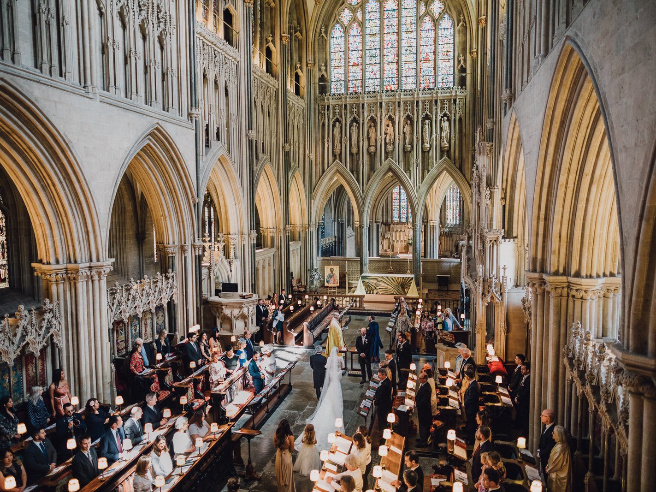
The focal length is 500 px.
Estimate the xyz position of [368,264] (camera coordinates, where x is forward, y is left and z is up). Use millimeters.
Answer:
(27938, -2240, -1046)

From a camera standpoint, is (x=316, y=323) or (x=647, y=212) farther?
(x=316, y=323)

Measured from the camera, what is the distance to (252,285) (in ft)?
62.2

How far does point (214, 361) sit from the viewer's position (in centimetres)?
1081

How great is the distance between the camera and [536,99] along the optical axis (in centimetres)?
900

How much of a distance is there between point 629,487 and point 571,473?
118 cm

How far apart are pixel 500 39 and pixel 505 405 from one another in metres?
10.3

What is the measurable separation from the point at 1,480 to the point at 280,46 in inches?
781

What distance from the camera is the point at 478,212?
53.6 ft

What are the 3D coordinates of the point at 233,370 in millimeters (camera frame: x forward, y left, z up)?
(11316, 2134, -2786)

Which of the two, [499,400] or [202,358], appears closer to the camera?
[499,400]

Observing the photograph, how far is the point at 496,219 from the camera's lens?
1421cm

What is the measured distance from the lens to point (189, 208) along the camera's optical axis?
14604mm

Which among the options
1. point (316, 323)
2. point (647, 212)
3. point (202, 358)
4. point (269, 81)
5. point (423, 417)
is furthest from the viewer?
point (269, 81)

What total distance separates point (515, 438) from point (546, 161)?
202 inches

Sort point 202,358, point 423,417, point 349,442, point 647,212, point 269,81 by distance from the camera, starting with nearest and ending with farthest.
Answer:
point 647,212 → point 349,442 → point 423,417 → point 202,358 → point 269,81

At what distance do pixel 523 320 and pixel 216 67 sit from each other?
1217 centimetres

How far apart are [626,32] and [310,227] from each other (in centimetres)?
2117

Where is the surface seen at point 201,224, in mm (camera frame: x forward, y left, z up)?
(16088, 4053, 677)

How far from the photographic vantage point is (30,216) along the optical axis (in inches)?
396

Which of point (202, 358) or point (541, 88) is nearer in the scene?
point (541, 88)

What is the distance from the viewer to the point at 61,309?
10.2 m

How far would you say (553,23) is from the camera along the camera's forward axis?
7.99 metres
